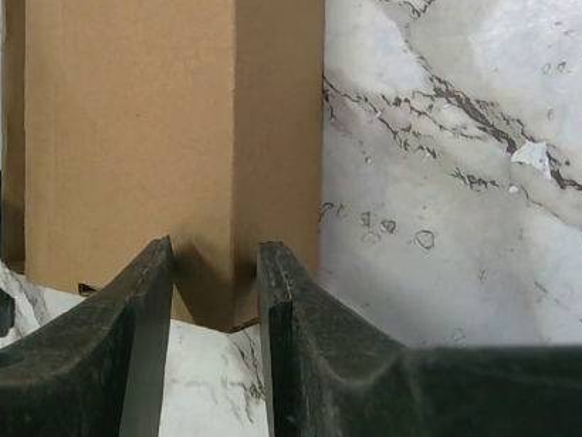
Operator: From where this photo was taken, how far away is the surface at x=528, y=236? Give it in meters.
Robot: Approx. 0.156 m.
Operator: What is the depth separation between the surface at x=20, y=258 and the surface at x=178, y=397, the farther of the two? Give it in meters.
Robot: Approx. 0.032 m.
Operator: Along the viewing direction, how far away is the surface at x=317, y=70? Give it in meters.
Robot: Approx. 0.177 m.
Operator: Guess how far the surface at x=416, y=300 is from the lens. Give it in meters.
Robot: Approx. 0.173 m.
Operator: Depth of the surface at x=328, y=58 from the viewer? Give it in meters.
Robot: Approx. 0.180 m.
Operator: Tell me how far into the scene the surface at x=73, y=63 sits, measured from the camera. Give it in meters.
Robot: Approx. 0.169 m.
Operator: How much distance lies between the surface at x=528, y=236 and the surface at x=73, y=63, point to point? Give it in meters.
Robot: Approx. 0.143 m.
Operator: distance the surface at x=328, y=58 and the surface at x=178, y=397
Give it in meters.
Robot: Approx. 0.146 m.
